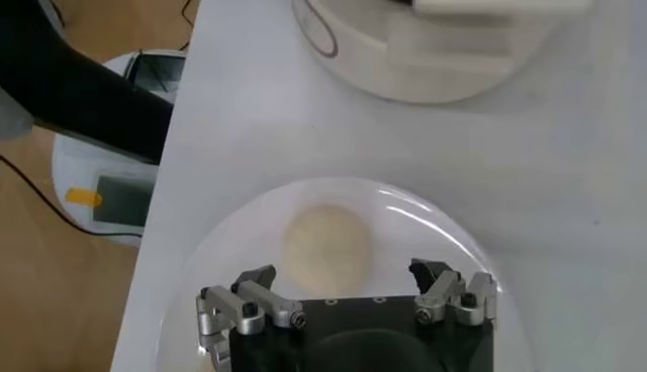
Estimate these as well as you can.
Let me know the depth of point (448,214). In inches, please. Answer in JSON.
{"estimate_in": 13.0}

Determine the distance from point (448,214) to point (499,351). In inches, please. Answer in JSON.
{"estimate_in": 5.1}

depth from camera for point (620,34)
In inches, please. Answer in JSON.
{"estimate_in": 14.7}

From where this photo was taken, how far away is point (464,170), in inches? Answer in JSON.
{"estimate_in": 13.4}

